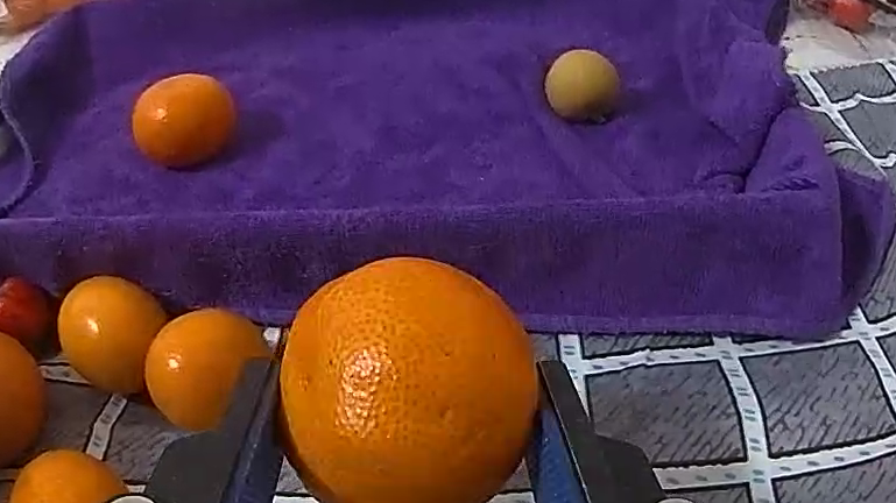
Scanning the photo from top to bottom, which of the small red fruit at (19, 306) or the small greenish fruit at (580, 83) would you reach last? the small red fruit
If the small red fruit at (19, 306) and the small greenish fruit at (580, 83) were swept leftward together in the camera's view, which of the small greenish fruit at (580, 83) or the small red fruit at (19, 306) would be at the back, liable to be bumped from behind? the small greenish fruit
After rotating the image 180 degrees, would the small red fruit at (19, 306) be shown higher than the small greenish fruit at (580, 83)? yes
If you average the pixel positions of the small red fruit at (19, 306) and the small greenish fruit at (580, 83), is the result to the right or left of the small greenish fruit at (580, 83)? left
